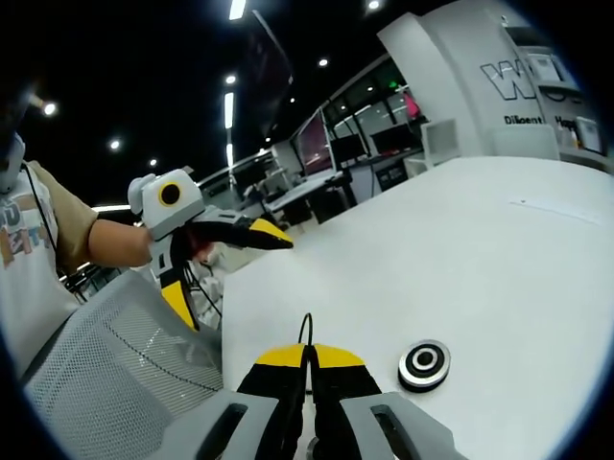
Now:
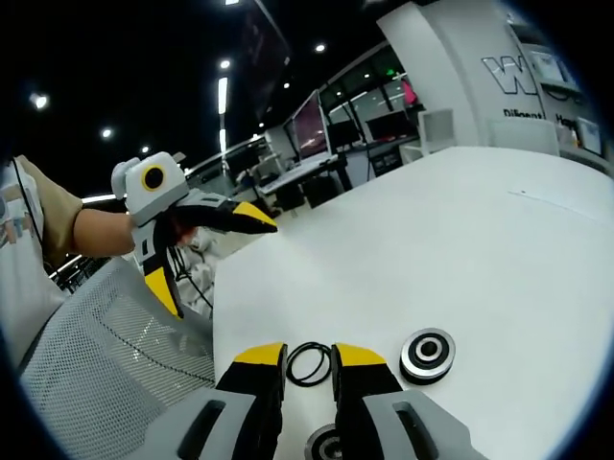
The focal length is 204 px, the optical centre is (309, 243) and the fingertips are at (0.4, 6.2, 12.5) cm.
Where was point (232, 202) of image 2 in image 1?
[248, 219]
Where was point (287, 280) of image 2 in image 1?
[295, 293]
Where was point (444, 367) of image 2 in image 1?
[439, 376]
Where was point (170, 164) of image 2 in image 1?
[186, 181]
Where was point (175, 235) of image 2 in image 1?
[191, 249]
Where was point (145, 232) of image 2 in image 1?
[162, 246]
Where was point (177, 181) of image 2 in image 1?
[193, 198]
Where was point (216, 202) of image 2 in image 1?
[232, 219]
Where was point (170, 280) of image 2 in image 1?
[186, 293]
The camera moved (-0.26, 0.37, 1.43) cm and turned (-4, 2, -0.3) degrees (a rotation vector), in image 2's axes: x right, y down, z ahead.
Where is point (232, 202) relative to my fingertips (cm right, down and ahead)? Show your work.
Same point in image 1: (248, 219)
Lens distortion: small
Corrected for the turn = (248, 219) rotated by (4, -2, 0.3) degrees = (240, 204)
Parallax in x = 240 − 232 = 8 px, too small to triangulate
Estimated depth ≈ 20.2 cm
Right of the camera ≈ -8.2 cm
Down from the camera ≈ -4.4 cm
From the fingertips = (right, down, depth) − fingertips = (-8.2, -4.4, 20.2) − (0.4, 6.2, 12.5) = (-8.6, -10.6, 7.7) cm
Would closing now pinch that exact spot? no
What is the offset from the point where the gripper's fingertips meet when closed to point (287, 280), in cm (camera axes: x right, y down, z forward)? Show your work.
Same point in image 1: (295, 293)
Lens distortion: small
Corrected for the turn = (295, 293) rotated by (4, -2, 0.3) degrees = (288, 278)
Parallax in y = 278 − 280 = -2 px, too small to triangulate
Estimated depth ≈ 30.6 cm
Right of the camera = (x − centre x) × depth ÷ focal length = (287 − 309) × 30.6 ÷ 204 = -3.3 cm
Down from the camera = (y − centre y) × depth ÷ focal length = (280 − 243) × 30.6 ÷ 204 = 5.5 cm
From the fingertips = (right, down, depth) − fingertips = (-3.3, 5.5, 30.6) − (0.4, 6.2, 12.5) = (-3.7, -0.7, 18.1) cm
Would closing now pinch that exact spot? no
